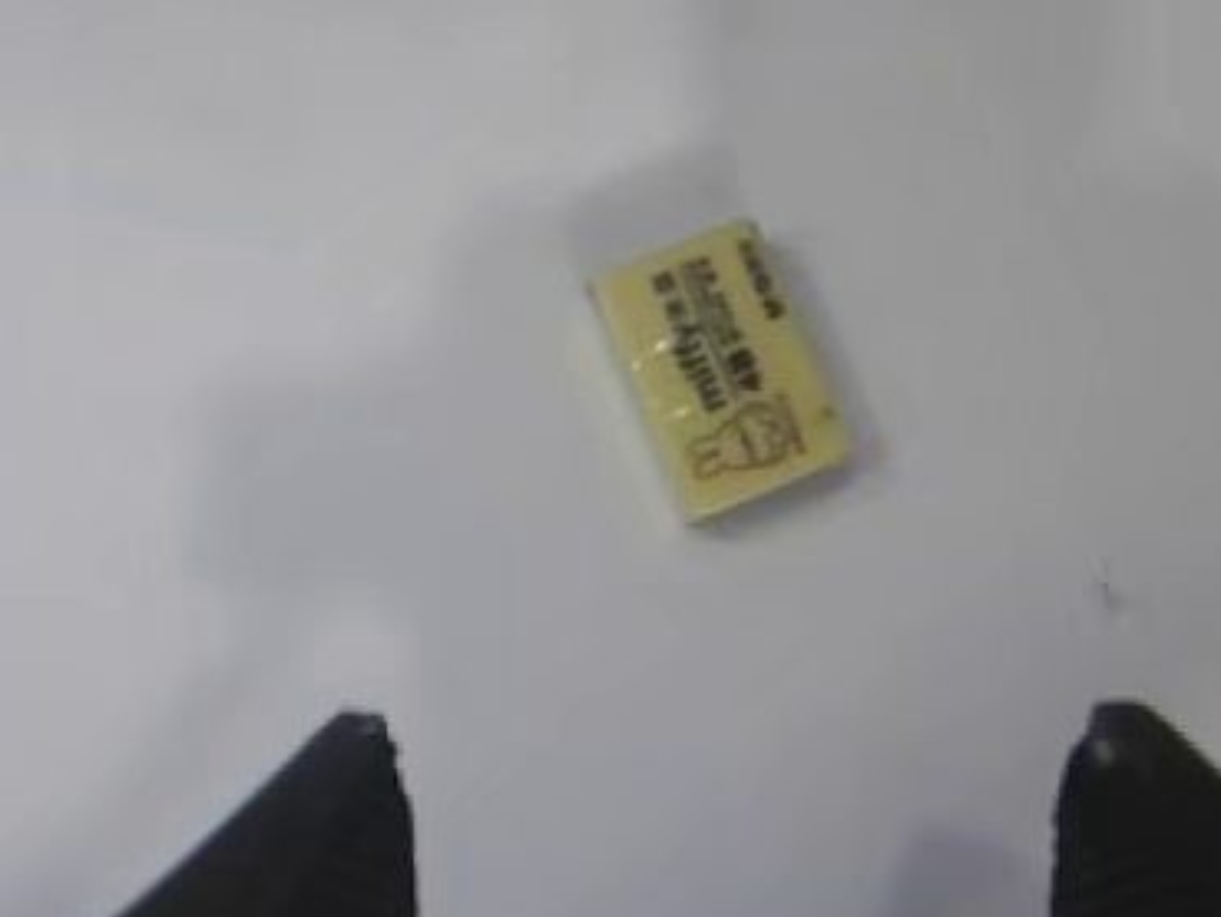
> Give your best guess for how wide the yellow eraser at [726, 372] is. Use centimetres.
2.3 centimeters
> From the image, estimate how long the yellow eraser at [726, 372] really is. Use centimetres.
3.3 centimeters
